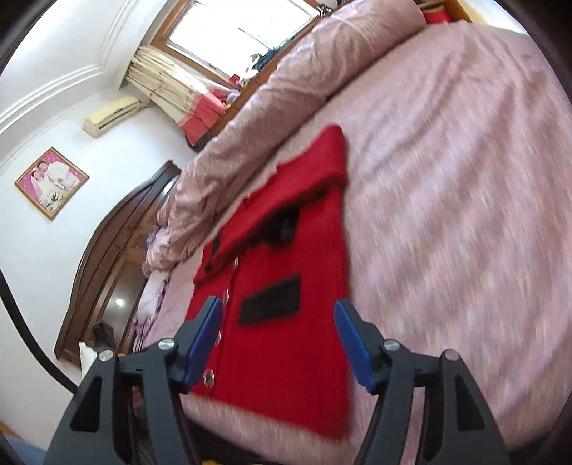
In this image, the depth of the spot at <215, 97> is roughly 81.2in.
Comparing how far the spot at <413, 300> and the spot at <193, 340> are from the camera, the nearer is the spot at <193, 340>.
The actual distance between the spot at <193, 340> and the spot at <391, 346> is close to 3.1in.
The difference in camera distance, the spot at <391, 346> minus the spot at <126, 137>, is -68.5in.
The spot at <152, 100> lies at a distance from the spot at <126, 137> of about 30.3in.
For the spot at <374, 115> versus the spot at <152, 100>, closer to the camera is the spot at <374, 115>.
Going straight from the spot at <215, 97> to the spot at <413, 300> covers 107.5in.
